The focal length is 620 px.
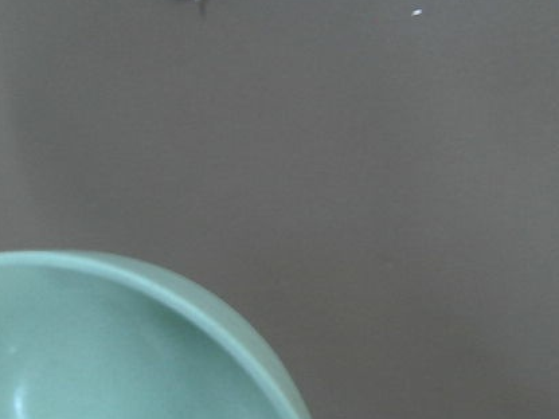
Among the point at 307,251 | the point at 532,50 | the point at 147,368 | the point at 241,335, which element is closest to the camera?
the point at 147,368

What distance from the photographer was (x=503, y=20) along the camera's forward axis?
285 mm

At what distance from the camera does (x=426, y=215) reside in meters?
0.30

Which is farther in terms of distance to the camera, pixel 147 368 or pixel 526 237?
pixel 526 237

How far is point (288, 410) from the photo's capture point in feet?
0.61

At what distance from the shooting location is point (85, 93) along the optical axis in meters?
0.33

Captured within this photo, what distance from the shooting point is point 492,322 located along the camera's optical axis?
0.986 ft

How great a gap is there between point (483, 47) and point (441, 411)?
17.7cm

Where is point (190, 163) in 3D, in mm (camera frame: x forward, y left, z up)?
(323, 47, 24)

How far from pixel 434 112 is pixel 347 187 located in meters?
0.06

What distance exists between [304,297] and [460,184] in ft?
0.31

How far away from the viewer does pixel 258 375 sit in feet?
0.63

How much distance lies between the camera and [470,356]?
11.97 inches

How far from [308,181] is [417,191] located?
0.05m

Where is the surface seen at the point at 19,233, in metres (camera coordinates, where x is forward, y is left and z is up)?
(0.348, 0.146, -0.013)

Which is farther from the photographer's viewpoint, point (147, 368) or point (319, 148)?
point (319, 148)

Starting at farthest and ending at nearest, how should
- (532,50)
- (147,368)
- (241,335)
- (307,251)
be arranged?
(307,251), (532,50), (241,335), (147,368)

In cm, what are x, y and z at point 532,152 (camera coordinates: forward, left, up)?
(28.9, -11.8, 2.7)

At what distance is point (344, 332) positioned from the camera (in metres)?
0.32

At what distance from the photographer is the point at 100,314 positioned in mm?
196

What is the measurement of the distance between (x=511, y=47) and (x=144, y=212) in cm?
20.0

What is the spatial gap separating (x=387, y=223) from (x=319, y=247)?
1.43 inches

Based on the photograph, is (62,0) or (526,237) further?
(62,0)
